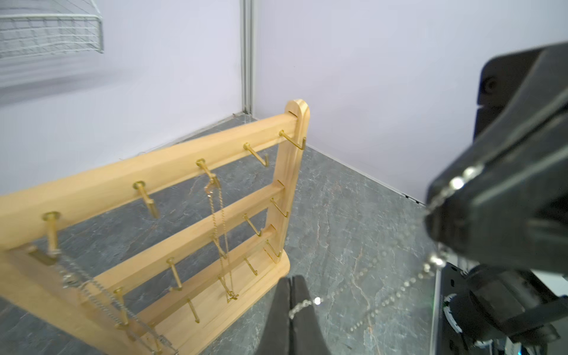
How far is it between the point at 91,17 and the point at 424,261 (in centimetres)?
67.8

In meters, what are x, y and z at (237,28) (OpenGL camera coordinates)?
(-0.159, 0.449, -0.655)

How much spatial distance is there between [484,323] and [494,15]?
1.682 feet

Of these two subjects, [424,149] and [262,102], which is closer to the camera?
[424,149]

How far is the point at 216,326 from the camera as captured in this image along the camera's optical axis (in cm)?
28.7

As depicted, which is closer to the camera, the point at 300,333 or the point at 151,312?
the point at 300,333

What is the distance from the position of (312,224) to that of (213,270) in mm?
243

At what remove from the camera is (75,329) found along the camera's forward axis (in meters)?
0.149

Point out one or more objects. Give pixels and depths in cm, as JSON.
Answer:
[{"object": "jewelry display stand", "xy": [185, 159], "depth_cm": 14.8}]

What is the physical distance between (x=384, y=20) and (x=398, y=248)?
1.632 feet

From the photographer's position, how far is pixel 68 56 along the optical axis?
1.260 feet

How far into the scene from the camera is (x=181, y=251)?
193 mm

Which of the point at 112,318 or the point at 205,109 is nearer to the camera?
the point at 112,318

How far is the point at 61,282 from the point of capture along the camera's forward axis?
13.7 centimetres

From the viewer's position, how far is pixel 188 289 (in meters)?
0.244

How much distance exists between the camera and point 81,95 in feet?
1.370

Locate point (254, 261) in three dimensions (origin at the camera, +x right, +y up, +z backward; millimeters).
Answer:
(-57, -146, -360)

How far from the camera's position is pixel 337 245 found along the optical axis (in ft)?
1.380
